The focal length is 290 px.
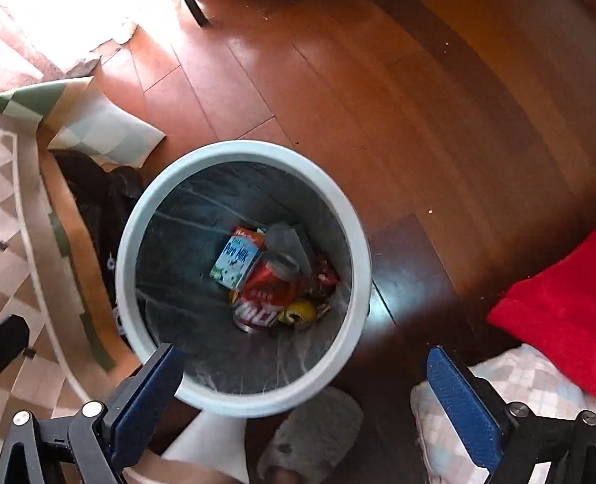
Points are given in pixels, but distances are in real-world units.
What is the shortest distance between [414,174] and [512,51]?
48.3 cm

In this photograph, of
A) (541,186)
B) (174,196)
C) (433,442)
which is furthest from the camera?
(541,186)

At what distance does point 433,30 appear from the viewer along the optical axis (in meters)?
0.50

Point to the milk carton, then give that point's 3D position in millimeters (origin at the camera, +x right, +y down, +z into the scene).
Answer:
(235,260), at (-91, 26, 419)

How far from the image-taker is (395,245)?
48.4 centimetres

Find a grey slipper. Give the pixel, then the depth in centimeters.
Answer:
(312, 434), 40.9 centimeters

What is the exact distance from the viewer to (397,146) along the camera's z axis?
49.7 cm

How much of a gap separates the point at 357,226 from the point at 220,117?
475mm

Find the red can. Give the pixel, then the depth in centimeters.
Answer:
[259,303], 38.6 centimeters

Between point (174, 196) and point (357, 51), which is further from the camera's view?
point (357, 51)

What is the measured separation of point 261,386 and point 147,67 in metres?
0.83

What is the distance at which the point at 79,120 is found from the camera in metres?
0.39

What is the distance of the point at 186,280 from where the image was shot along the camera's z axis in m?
0.36

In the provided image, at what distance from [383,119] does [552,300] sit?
0.42 metres

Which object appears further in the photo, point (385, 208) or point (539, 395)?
point (385, 208)

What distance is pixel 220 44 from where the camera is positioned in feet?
1.95

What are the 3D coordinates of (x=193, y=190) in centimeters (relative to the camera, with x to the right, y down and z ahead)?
(-11.1, -5.6, 29.7)

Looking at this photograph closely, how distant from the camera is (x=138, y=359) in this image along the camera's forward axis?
1.048ft

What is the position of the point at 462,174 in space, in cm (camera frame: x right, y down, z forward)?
(29.9, -12.9, 47.1)

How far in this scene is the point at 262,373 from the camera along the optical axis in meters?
0.29
